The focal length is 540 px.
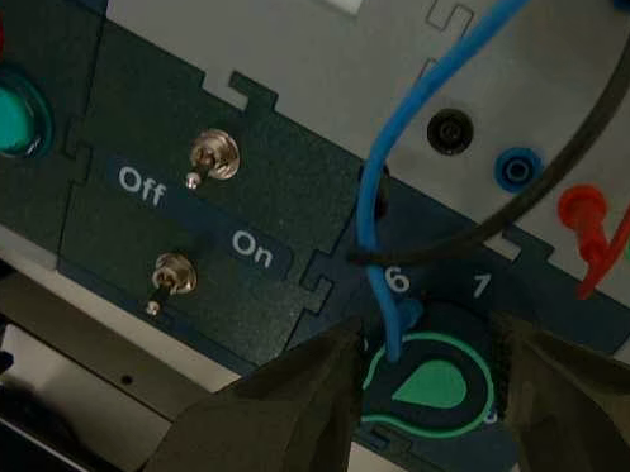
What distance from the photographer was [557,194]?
15.4cm

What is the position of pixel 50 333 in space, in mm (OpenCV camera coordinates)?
(-234, 88, 524)

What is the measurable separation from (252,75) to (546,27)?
0.09 m

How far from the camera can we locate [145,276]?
0.738 feet

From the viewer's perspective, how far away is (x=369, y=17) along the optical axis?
0.15 metres

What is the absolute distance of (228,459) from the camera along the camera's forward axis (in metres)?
0.07

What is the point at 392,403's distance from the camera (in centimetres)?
18.1

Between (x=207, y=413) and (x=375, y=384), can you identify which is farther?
(x=375, y=384)

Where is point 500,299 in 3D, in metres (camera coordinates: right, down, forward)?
(0.062, 0.021, 0.174)

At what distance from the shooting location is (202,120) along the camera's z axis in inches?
7.40

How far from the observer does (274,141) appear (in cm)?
18.1

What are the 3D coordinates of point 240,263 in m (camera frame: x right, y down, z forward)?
(-0.027, 0.010, 0.206)

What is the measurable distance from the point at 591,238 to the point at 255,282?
122mm

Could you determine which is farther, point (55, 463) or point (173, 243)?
point (55, 463)

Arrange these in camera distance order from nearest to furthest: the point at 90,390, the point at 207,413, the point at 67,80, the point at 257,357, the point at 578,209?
the point at 207,413, the point at 578,209, the point at 67,80, the point at 257,357, the point at 90,390

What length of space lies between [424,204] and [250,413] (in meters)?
0.10

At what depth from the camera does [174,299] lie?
22.5 cm

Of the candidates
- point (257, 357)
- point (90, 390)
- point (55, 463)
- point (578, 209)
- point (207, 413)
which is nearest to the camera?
point (207, 413)

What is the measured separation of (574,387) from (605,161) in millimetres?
87

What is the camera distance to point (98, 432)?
1.768 feet

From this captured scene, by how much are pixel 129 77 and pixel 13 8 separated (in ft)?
0.15

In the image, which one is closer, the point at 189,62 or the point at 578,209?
the point at 578,209

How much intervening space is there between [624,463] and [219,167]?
0.15 meters
